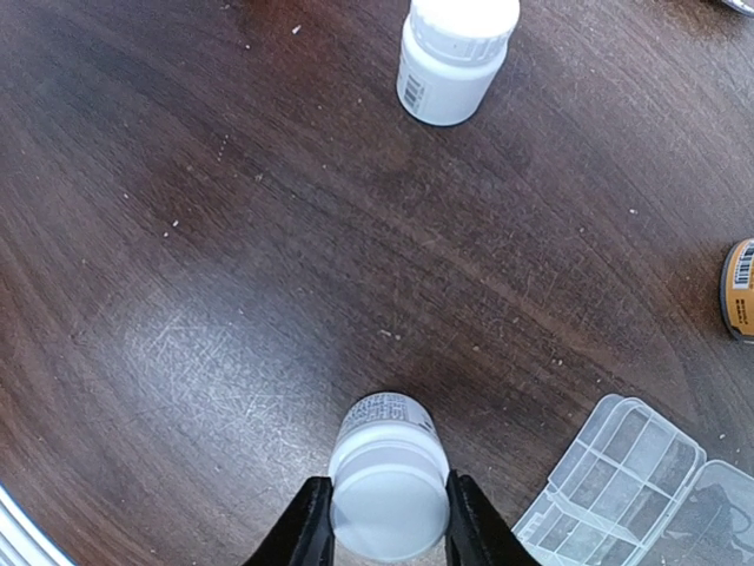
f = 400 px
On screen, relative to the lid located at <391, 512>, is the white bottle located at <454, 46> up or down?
up
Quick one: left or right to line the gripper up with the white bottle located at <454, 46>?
right
